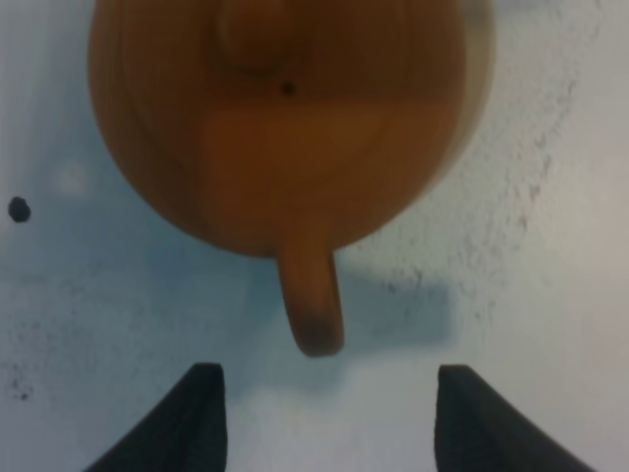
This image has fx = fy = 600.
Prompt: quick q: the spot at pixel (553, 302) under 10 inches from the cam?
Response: yes

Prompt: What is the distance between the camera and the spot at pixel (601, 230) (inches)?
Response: Around 6.5 inches.

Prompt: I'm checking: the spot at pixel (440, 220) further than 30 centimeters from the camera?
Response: no

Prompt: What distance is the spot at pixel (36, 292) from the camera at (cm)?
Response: It's roughly 19.0 centimeters from the lens.

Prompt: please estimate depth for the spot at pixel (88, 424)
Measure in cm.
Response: Roughly 19.3 centimeters from the viewpoint.

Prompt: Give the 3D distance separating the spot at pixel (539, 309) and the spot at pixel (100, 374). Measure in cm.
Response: They're about 13.5 centimeters apart.

